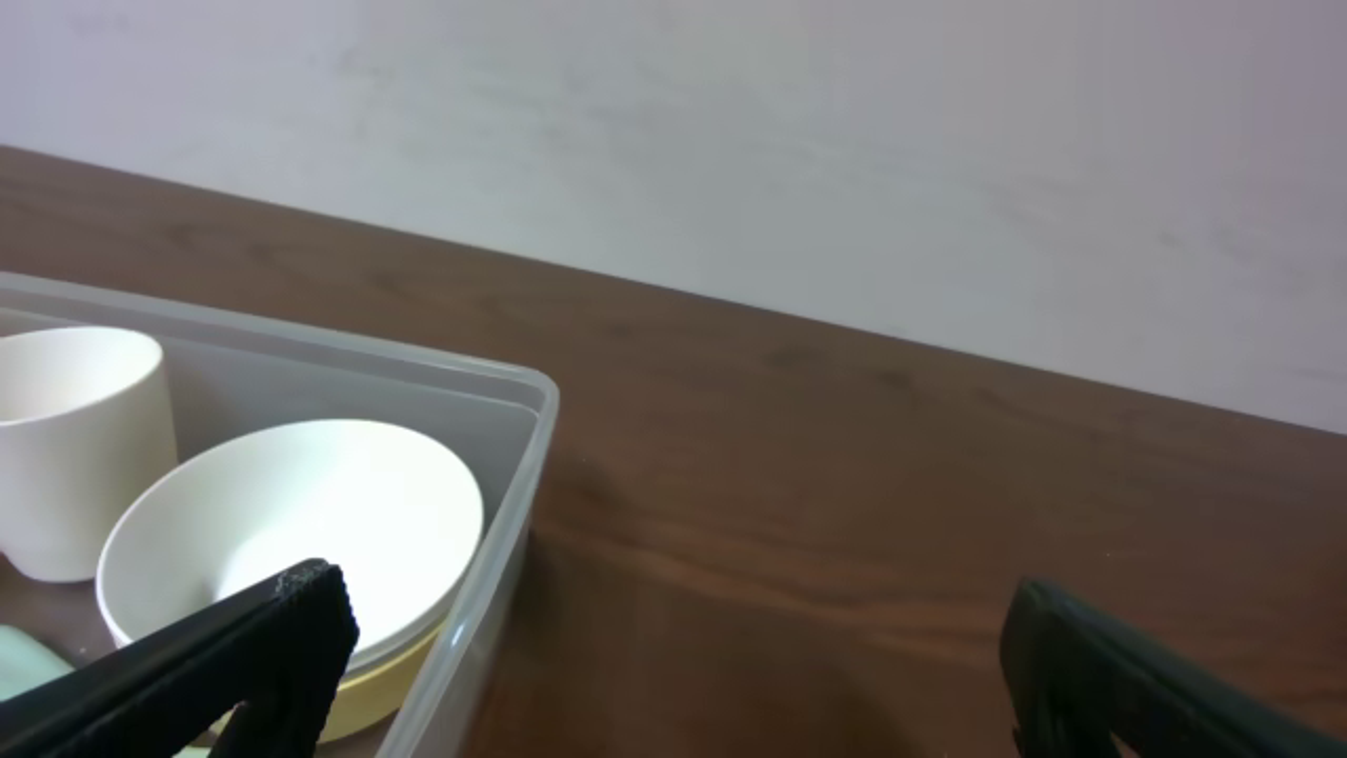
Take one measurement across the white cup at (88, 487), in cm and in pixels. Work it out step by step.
Real span ≈ 10.1 cm
Edges: (88, 327), (88, 577)
Span in pixels = 577 - 327 = 250 px
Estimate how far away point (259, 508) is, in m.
0.273
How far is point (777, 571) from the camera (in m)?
0.344
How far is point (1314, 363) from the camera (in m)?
0.537
